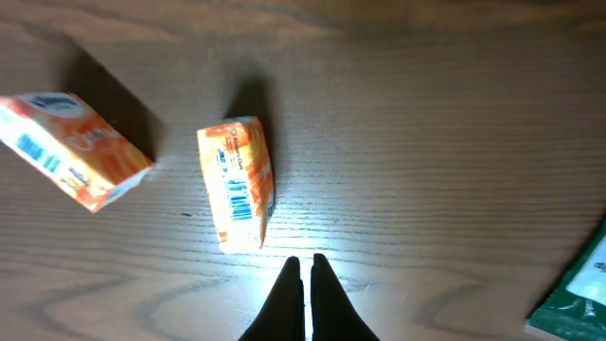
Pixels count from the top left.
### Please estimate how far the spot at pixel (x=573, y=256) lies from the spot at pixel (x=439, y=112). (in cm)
They're about 15.1 cm apart.

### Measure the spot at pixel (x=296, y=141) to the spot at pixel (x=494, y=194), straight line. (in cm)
approx 14.4 cm

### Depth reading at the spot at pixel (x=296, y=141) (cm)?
21.2 cm, roughly.

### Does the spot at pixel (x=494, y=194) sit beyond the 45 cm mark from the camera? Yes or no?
no

